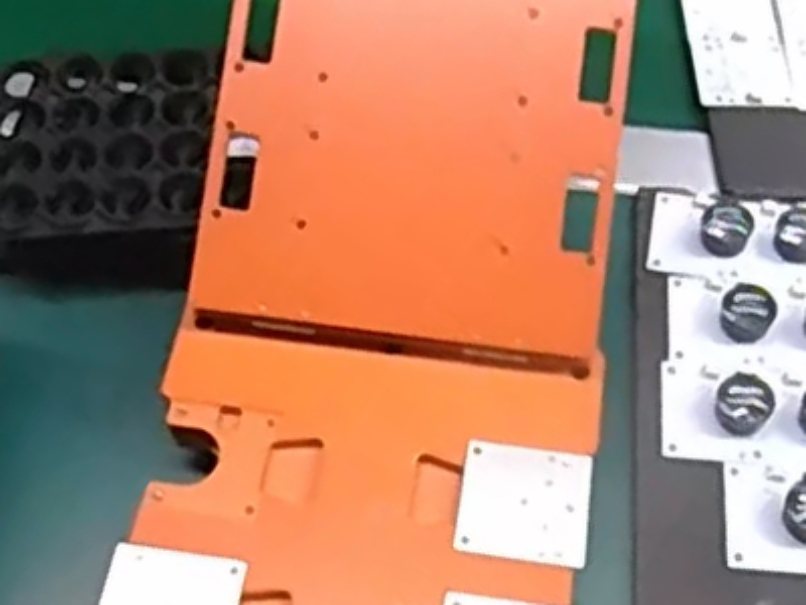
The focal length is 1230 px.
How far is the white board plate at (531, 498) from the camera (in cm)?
45.7
